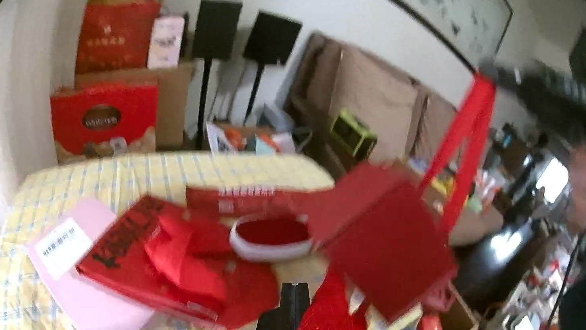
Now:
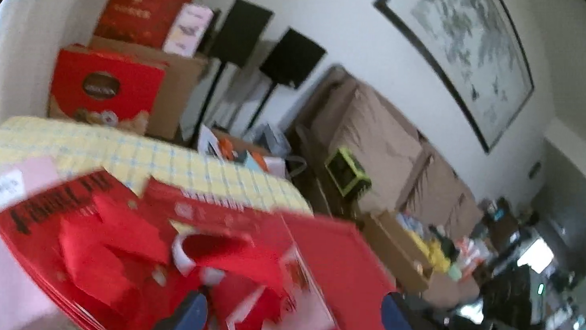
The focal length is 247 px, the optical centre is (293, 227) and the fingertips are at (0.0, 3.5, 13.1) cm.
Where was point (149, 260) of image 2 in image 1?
[221, 254]
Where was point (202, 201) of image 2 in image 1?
[236, 194]
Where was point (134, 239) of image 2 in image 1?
[206, 241]
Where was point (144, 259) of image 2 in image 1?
[217, 255]
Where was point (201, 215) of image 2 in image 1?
[241, 206]
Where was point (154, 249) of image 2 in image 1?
[223, 244]
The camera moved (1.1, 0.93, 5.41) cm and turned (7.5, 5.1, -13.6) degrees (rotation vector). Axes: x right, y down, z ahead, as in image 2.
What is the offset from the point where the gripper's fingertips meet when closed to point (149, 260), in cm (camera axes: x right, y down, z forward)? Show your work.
In image 1: (221, 254)
Lens distortion: too large to triangulate
Depth by eye: about 17.5 cm
Right of the camera: about -11.8 cm
Down from the camera: about 2.7 cm
From the fingertips = (right, down, depth) - fingertips = (-11.8, 2.7, 17.5) - (0.0, 3.5, 13.1) = (-11.8, -0.8, 4.4) cm
Between the fingers? no
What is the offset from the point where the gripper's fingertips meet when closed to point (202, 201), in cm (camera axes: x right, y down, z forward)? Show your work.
In image 1: (236, 194)
Lens distortion: too large to triangulate
Depth by eye: about 30.3 cm
Right of the camera: about -11.8 cm
Down from the camera: about -3.4 cm
From the fingertips = (right, down, depth) - fingertips = (-11.8, -3.4, 30.3) - (0.0, 3.5, 13.1) = (-11.8, -6.9, 17.2) cm
Between the fingers? no
